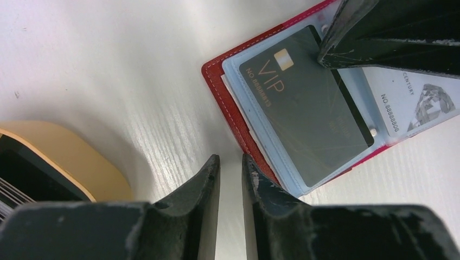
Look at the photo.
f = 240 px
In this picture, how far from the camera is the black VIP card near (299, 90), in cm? 14.3 centimeters.
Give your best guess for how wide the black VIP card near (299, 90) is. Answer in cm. 5.1 centimeters.
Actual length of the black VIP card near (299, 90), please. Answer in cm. 8.6 centimeters.
